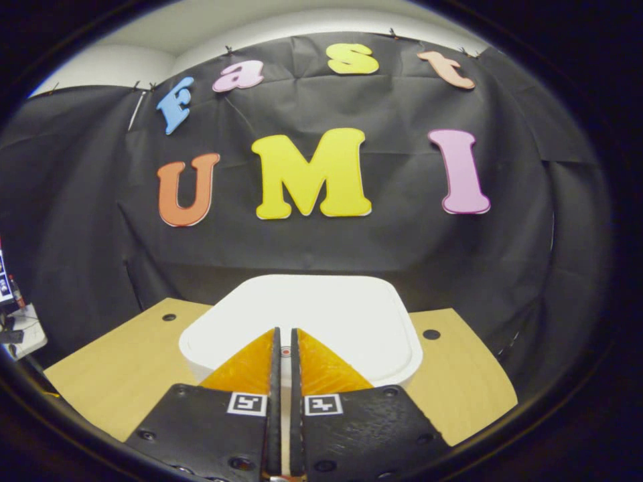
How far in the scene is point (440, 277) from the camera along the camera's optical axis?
0.600 m

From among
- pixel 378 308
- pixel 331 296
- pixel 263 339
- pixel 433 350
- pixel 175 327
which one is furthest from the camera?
pixel 175 327

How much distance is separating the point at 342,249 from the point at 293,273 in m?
0.174

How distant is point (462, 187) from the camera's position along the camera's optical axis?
51.2 cm

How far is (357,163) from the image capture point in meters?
0.580

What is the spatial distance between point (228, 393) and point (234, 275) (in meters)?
0.675

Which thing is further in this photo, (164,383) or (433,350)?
(433,350)

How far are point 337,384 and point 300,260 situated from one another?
1.895ft

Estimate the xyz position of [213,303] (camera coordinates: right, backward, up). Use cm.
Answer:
(-40.8, -70.8, -27.3)

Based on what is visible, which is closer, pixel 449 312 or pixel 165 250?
pixel 449 312

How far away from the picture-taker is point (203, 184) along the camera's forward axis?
0.654 metres

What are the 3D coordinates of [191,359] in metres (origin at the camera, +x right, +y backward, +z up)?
(-0.096, -0.117, -0.104)

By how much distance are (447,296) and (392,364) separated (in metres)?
0.632

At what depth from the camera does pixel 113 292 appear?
581mm

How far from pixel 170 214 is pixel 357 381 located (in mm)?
860

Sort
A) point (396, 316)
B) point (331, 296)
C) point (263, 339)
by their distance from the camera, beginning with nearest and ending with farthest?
point (263, 339)
point (396, 316)
point (331, 296)

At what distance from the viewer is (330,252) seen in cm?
63.4

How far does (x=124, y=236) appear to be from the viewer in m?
0.666

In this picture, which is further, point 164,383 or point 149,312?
point 149,312

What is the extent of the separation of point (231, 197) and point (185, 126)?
1.531ft

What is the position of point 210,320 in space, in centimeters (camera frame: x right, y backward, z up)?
(-10.9, -17.9, -9.1)

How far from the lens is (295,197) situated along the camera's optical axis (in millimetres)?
623

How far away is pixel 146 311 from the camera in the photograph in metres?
0.586
